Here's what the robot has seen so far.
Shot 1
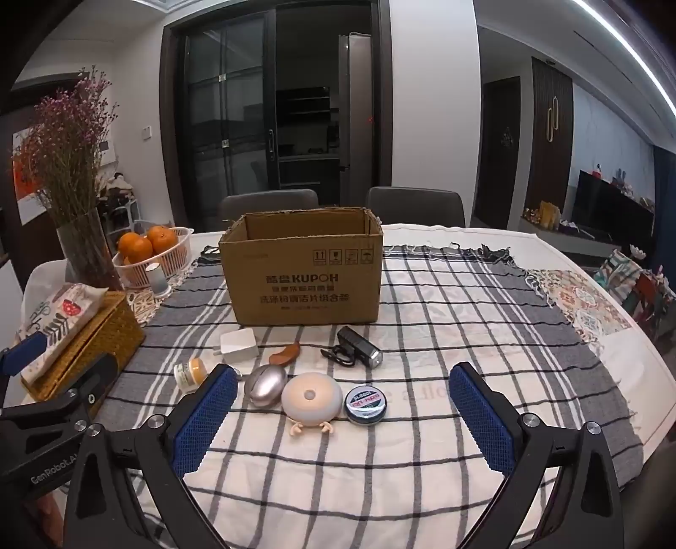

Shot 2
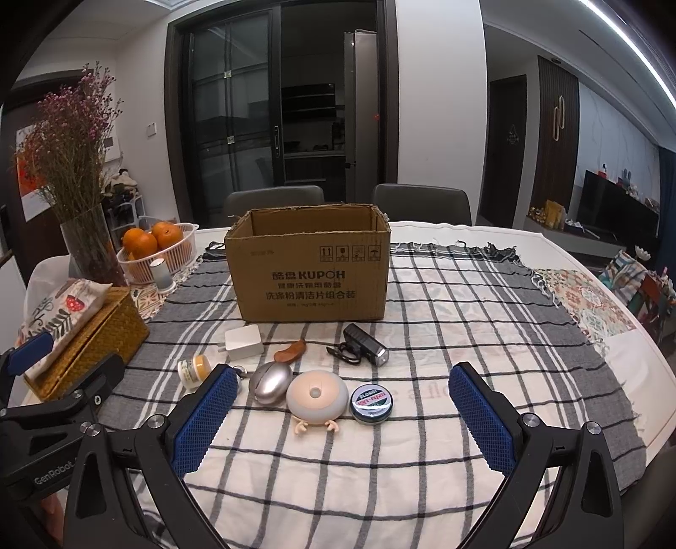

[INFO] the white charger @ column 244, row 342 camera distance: 0.347 metres.
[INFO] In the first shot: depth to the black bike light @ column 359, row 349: 0.339 metres.
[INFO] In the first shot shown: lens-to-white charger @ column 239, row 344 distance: 0.348 metres.
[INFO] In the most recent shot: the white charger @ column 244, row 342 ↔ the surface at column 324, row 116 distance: 3.731 metres.
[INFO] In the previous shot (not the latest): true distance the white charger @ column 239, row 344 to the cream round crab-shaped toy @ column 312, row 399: 0.147 metres.
